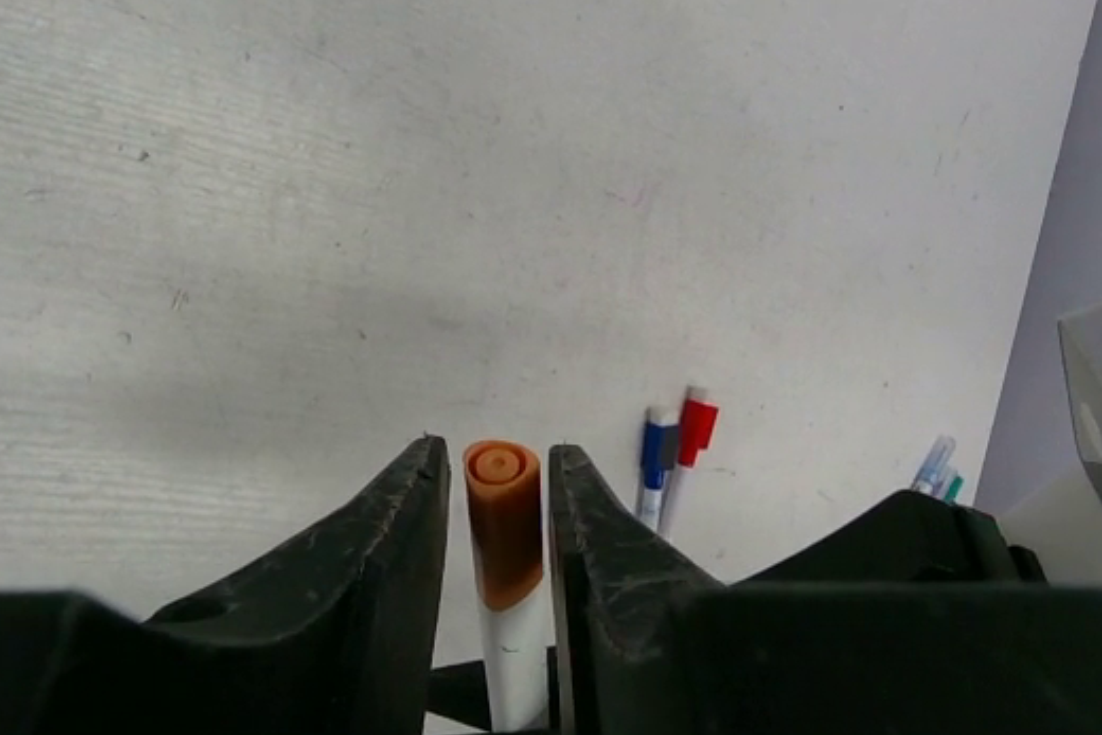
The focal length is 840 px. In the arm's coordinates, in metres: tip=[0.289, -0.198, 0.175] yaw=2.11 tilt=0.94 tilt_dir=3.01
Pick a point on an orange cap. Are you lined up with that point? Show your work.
Orange cap: pixel (503, 467)
Going straight down, the gripper lands at: (192, 342)
Offset right in the picture ~ -0.007 m, ignoring height (the point only appears right of the landing spot because of the viewpoint)
Offset up in the picture ~ 0.003 m
Picture right, in the arm's axes = (cos(yaw), sin(yaw)) = (cos(2.11), sin(2.11)) = (-0.513, 0.858)
Picture up, in the arm's axes = (-sin(yaw), cos(yaw)) = (-0.858, -0.513)
Move = offset right * picture right + offset up * picture up = -0.007 * (-0.513, 0.858) + 0.003 * (-0.858, -0.513) = (0.001, -0.008) m
Target = tip + move = (0.289, -0.198) + (0.001, -0.008) = (0.290, -0.206) m
Distance to move = sqrt(0.001**2 + (-0.008)**2) = 0.008 m
Lined up (within 0.02 m)? 0.008 < 0.02, so yes
